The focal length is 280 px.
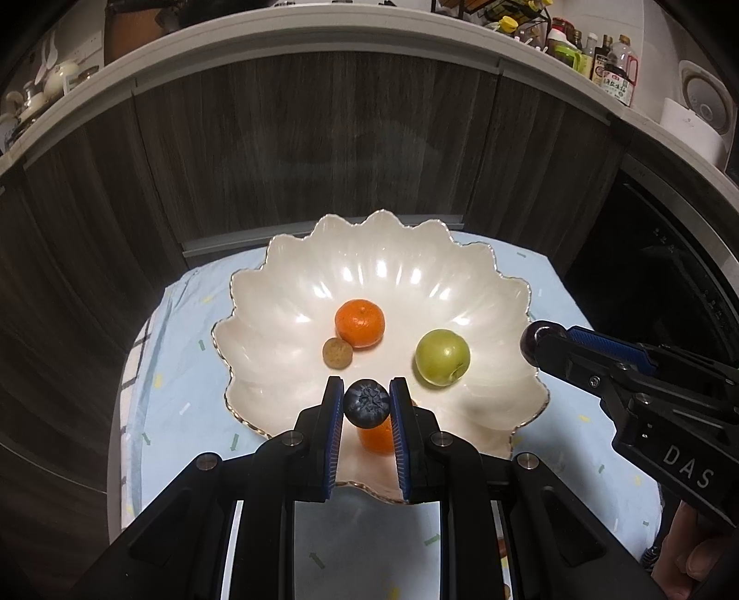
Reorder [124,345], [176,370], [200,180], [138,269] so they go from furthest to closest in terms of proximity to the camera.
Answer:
1. [124,345]
2. [138,269]
3. [200,180]
4. [176,370]

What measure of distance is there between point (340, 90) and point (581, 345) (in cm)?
42.6

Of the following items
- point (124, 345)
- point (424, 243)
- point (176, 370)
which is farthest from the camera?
point (124, 345)

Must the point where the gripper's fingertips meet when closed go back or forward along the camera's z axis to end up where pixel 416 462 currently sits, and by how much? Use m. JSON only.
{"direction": "back", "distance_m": 0.058}

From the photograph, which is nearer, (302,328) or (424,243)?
(302,328)

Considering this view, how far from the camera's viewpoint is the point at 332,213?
0.49 metres

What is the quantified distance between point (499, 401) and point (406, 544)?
14.1cm

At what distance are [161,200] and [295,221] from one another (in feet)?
0.85

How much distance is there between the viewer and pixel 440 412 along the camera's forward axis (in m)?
0.23

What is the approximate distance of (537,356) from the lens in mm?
120

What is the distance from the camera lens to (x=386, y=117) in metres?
0.37

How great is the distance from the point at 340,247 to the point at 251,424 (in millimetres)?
208

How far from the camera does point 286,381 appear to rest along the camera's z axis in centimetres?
23.7

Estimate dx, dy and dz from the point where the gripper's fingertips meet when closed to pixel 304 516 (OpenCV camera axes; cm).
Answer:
(-4.7, 12.0, 4.3)

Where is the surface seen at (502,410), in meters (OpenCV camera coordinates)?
(0.111, 0.079, 0.204)

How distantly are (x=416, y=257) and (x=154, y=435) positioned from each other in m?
0.33

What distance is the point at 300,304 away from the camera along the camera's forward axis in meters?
0.28

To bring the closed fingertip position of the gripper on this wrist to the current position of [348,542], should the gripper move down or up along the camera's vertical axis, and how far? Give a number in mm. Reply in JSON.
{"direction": "down", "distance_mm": 136}

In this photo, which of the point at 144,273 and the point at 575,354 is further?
the point at 144,273

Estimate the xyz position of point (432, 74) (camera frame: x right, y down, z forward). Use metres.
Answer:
(0.102, -0.367, 0.311)

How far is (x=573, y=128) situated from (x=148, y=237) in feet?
2.93

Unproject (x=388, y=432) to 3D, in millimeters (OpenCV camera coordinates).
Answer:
(15, 82, 186)

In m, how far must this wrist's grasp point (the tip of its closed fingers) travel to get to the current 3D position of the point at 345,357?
0.12

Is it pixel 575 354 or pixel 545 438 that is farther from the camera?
pixel 545 438

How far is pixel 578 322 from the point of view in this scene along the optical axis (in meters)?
0.30

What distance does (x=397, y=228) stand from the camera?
1.020ft

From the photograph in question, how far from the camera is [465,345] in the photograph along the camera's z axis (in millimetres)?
229
